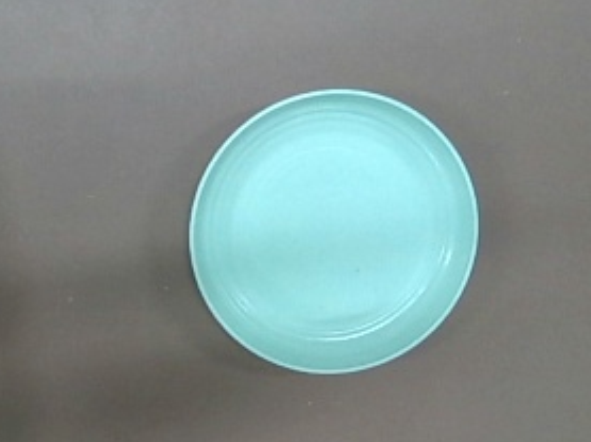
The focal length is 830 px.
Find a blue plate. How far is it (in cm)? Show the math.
Position in the image: (332, 224)
Endpoints: (190, 231), (477, 231)
Apparent span = 477 - 190 = 287 px
Physical span ≈ 20.0 cm
Distance from the camera = focal length · physical span / apparent span = 830 · 20.0 / 287 = 57.8 cm
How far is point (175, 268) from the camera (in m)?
0.59
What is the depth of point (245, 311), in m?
0.59
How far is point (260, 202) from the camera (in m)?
0.58
